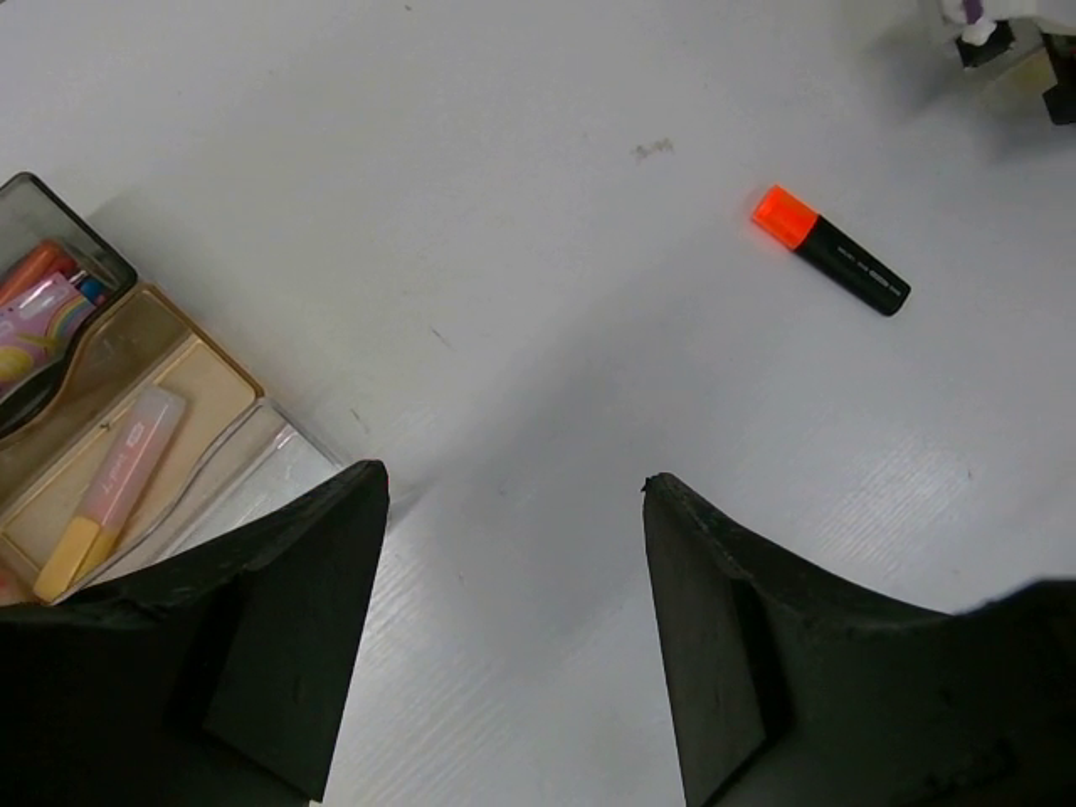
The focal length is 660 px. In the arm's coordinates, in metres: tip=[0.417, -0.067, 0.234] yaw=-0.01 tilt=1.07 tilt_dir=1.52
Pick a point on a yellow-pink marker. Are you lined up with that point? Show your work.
Yellow-pink marker: pixel (143, 436)
Spot straight below the gripper: (496, 512)
Error right in the picture: about -0.183 m
Error up in the picture: about 0.036 m
Picture right, in the arm's axes = (cos(yaw), sin(yaw)) = (cos(-0.01), sin(-0.01)) = (1.000, -0.010)
Picture up, in the arm's axes = (-sin(yaw), cos(yaw)) = (0.010, 1.000)
Move = error right * picture right + error up * picture up = -0.183 * (1.000, -0.010) + 0.036 * (0.010, 1.000) = (-0.183, 0.038) m
Target = tip + move = (0.417, -0.067) + (-0.183, 0.038) = (0.234, -0.029) m
Distance to move = sqrt((-0.183)^2 + 0.038^2) = 0.187 m
Lined up (within 0.02 m)? 0.187 >= 0.02, so no
